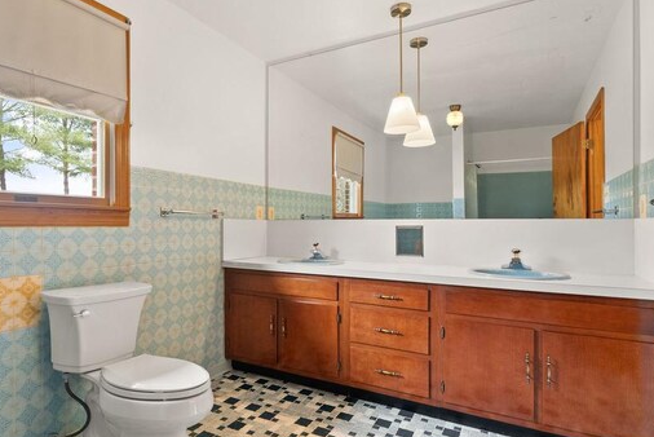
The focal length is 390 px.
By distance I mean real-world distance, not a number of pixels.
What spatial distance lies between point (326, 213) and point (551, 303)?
5.05ft

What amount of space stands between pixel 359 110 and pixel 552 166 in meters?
1.23

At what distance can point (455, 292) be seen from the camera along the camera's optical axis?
80.7 inches

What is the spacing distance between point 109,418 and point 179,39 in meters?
2.09

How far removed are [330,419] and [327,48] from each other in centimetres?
247

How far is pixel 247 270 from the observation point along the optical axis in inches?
104

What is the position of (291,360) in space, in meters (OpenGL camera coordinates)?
(-0.23, -0.91, -2.49)

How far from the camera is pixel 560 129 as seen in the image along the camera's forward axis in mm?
2220

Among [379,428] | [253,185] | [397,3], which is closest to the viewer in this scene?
[379,428]

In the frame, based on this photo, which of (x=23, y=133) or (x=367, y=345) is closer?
(x=23, y=133)

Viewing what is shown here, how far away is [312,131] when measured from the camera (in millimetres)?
3048

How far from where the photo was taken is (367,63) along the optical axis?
284 cm

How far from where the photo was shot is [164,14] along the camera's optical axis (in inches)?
90.1

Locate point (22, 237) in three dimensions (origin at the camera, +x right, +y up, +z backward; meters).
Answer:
(-1.29, -0.08, -1.58)

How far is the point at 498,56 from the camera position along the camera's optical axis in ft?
8.22

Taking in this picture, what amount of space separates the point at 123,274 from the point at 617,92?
2750mm

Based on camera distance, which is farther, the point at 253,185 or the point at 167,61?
the point at 253,185

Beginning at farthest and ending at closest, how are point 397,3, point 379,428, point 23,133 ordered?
point 397,3 > point 379,428 > point 23,133

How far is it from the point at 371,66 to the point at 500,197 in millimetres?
1268

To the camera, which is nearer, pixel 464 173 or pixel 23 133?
pixel 23 133

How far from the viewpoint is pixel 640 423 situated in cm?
171

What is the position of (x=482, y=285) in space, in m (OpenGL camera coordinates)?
(0.76, -0.33, -1.99)

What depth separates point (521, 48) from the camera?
245 cm
